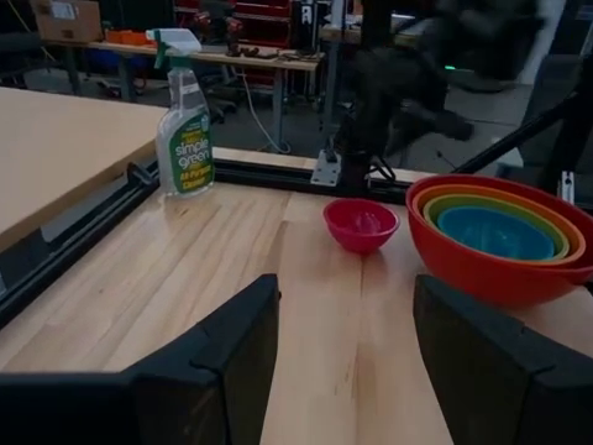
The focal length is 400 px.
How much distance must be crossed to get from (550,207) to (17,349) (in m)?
0.69

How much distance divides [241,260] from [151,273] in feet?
0.40

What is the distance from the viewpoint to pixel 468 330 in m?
0.07

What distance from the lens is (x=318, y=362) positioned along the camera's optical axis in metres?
0.43

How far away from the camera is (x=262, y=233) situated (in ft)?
2.14

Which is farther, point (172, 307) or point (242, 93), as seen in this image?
point (242, 93)

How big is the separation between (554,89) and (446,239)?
5.176 ft

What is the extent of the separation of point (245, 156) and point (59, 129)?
396 mm

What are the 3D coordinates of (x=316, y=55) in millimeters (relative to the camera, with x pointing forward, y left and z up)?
(2829, -147, 1185)

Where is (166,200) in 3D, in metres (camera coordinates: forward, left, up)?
(0.725, 0.231, 0.038)

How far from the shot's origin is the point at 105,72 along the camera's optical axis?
12.035ft

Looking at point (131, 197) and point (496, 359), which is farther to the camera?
point (131, 197)

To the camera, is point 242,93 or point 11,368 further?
point 242,93

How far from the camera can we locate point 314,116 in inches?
154.33

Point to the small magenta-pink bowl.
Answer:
[360, 225]

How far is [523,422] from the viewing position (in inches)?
2.31

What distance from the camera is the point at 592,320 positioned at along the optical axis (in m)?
0.50

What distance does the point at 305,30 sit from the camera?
2.91 m
